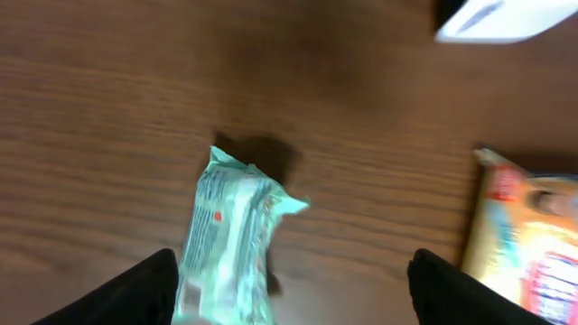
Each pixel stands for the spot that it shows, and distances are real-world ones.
how far between the spot at pixel (89, 100) and the spot at pixel (62, 31)
47mm
how far is the spot at pixel (41, 105) from the spot at pixel (321, 251) in real life
215mm
What depth would a depth sensor at the camera report for the spot at pixel (398, 143)?
223mm
Please give distance of the spot at pixel (381, 60) from the spot at pixel (110, 254).
238mm
distance from camera to the spot at pixel (89, 100)?
194mm
Depth reading at the spot at pixel (62, 31)?
190mm
Say the depth of the spot at pixel (41, 105).
190mm
